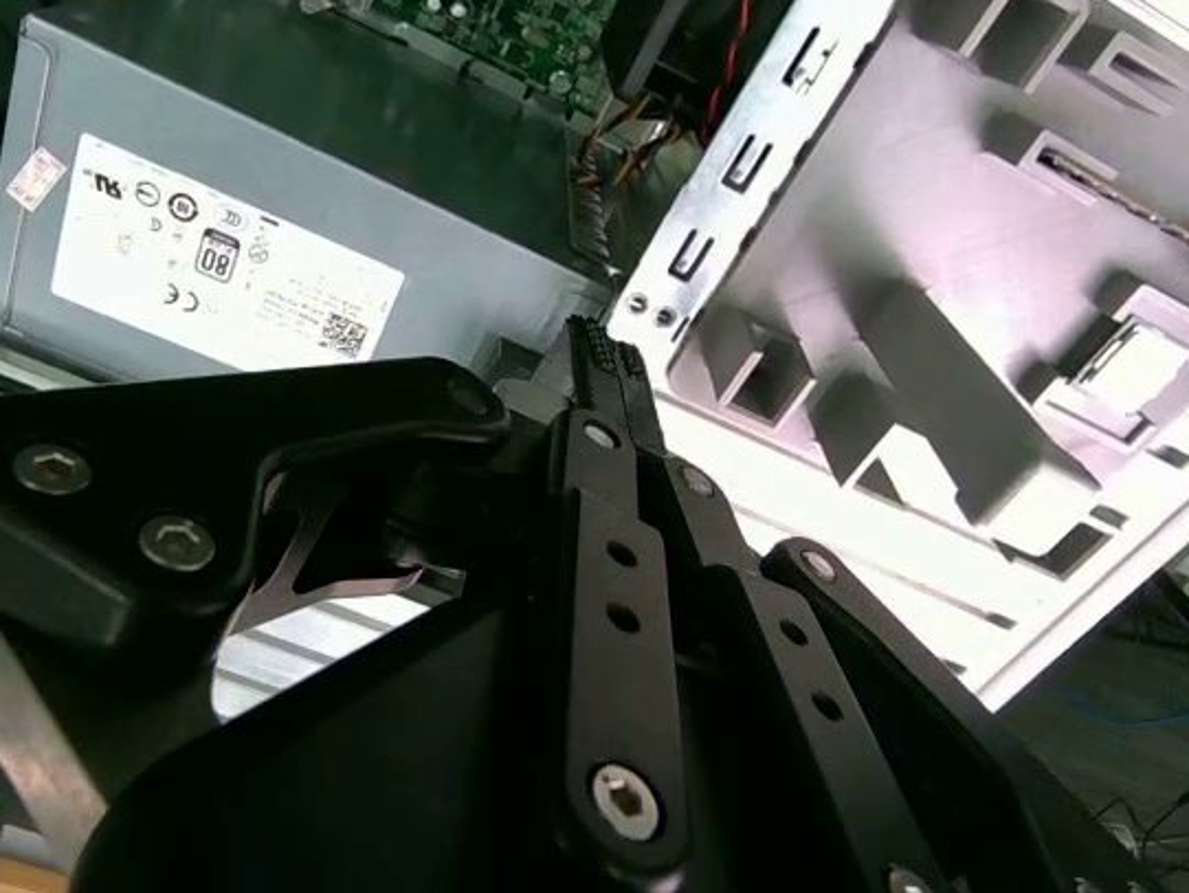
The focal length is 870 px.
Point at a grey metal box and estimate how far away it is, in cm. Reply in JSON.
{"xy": [354, 141], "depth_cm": 20.7}
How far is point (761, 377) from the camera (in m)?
0.372
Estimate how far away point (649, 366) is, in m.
0.202
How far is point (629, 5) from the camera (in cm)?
24.1
